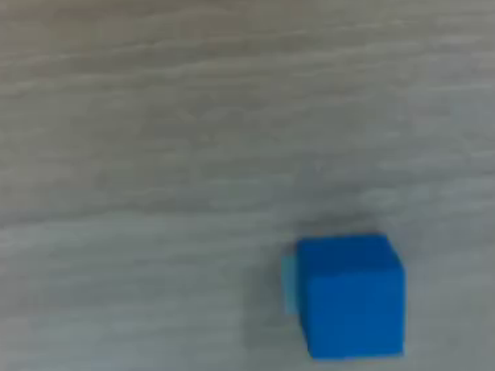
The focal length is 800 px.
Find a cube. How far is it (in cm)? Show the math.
Position in the image: (350, 276)
Endpoints: (347, 237), (355, 356)
Size in the image = sqrt((355 - 347)^2 + (356 - 237)^2) = 119 px
True size: about 3.4 cm
Depth = focal length * true size / size in the image = 800 * 3.4 / 119 = 22.9 cm
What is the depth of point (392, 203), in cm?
22.6
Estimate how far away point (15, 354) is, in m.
0.246
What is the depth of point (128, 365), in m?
0.248
